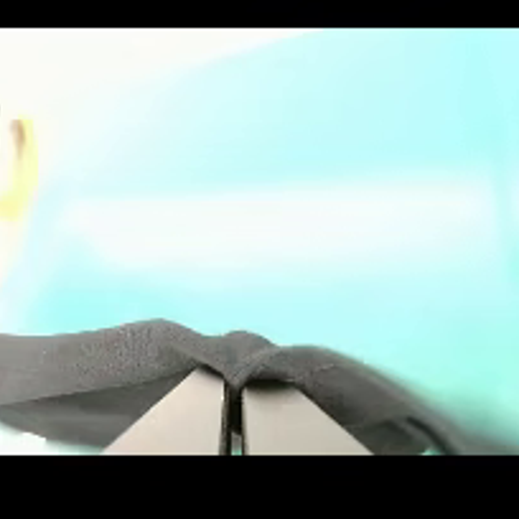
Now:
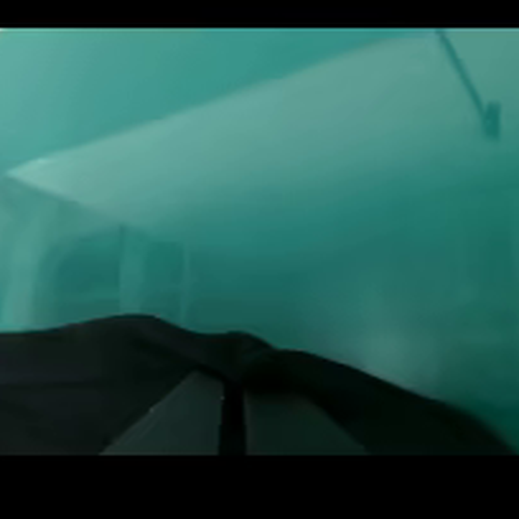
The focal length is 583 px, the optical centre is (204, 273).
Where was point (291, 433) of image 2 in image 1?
on the gripper
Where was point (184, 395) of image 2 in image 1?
on the gripper
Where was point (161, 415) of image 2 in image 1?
on the gripper
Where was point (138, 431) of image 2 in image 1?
on the gripper
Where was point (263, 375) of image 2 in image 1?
on the gripper
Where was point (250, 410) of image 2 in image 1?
on the gripper
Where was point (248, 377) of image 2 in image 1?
on the gripper
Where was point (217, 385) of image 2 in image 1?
on the gripper
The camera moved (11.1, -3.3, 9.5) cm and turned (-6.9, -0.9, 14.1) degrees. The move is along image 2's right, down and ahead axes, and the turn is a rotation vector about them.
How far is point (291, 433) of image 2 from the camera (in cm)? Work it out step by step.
In image 1: it moves with the camera, so can't triangulate
Depth by eye ≈ 11.2 cm
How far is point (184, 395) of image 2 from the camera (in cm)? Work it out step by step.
In image 1: it moves with the camera, so can't triangulate
Depth by eye ≈ 13.1 cm
